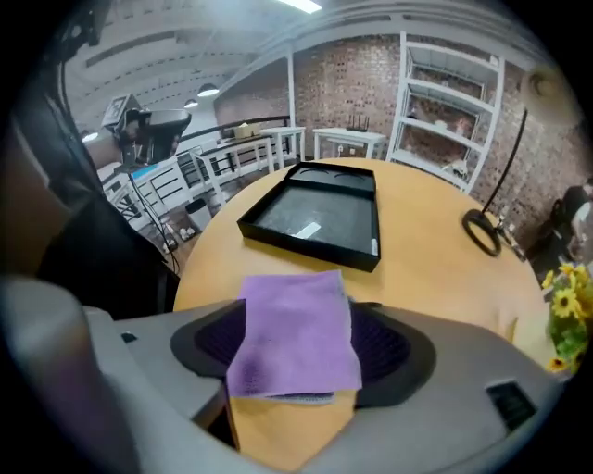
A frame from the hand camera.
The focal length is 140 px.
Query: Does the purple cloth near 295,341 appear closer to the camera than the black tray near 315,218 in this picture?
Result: Yes.
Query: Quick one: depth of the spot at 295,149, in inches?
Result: The depth is 111.2 inches.
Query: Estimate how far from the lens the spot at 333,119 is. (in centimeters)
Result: It's 200.1 centimeters away.
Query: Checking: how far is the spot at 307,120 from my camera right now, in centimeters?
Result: Looks like 234.1 centimeters.
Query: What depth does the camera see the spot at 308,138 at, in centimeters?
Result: The depth is 257.8 centimeters.
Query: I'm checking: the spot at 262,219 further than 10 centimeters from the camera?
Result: Yes.
